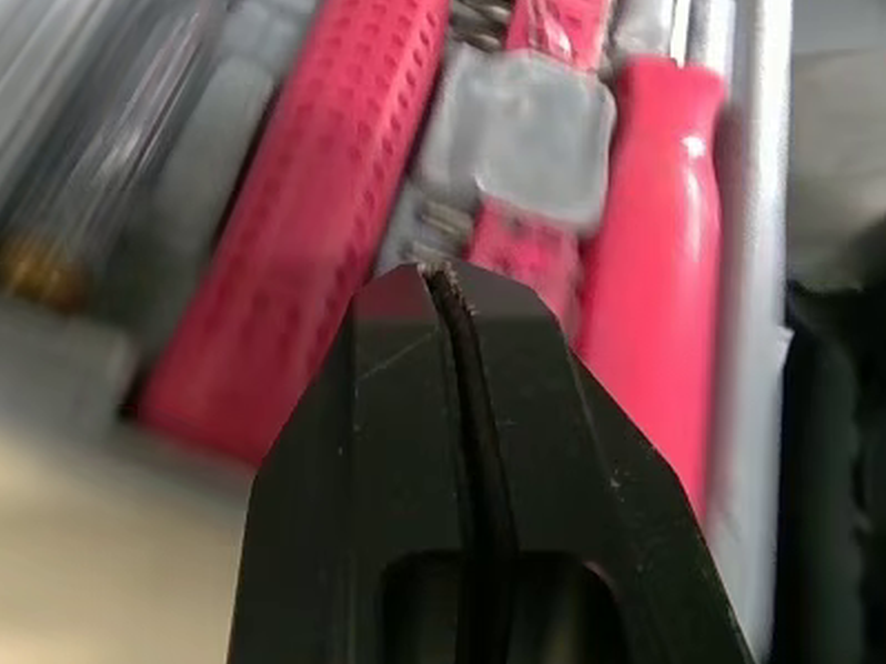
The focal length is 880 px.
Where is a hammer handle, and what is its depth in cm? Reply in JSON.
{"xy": [331, 185], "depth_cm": 12.6}
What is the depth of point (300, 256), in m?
0.121
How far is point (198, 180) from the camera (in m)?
0.126
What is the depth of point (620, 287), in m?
0.133
